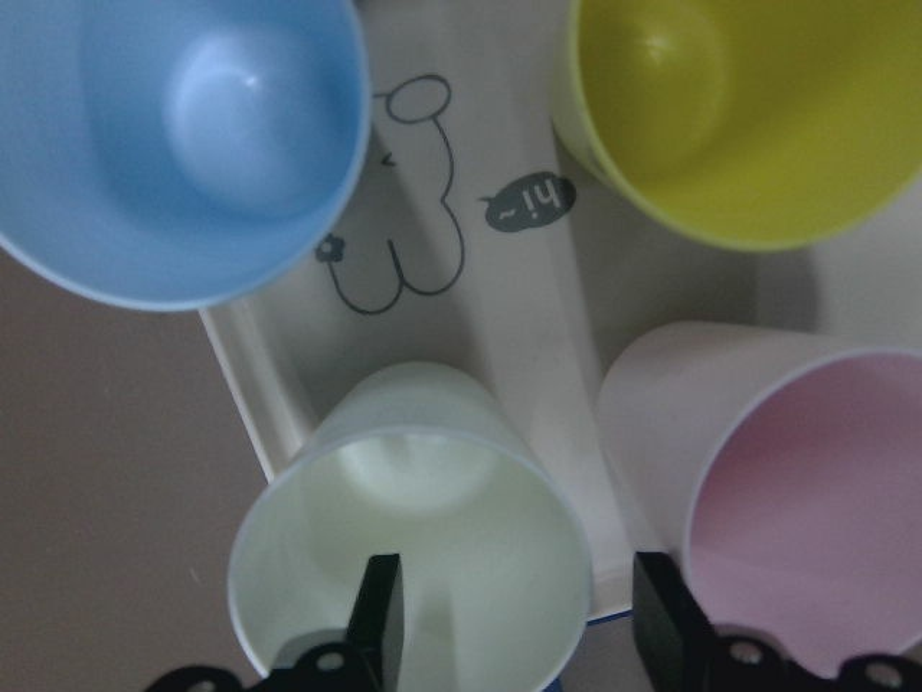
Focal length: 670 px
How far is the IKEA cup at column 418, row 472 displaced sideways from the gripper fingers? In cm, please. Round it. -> For the IKEA cup at column 418, row 472: 3 cm left.
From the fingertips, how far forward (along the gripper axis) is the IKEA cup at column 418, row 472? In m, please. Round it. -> Around 0.06 m forward.
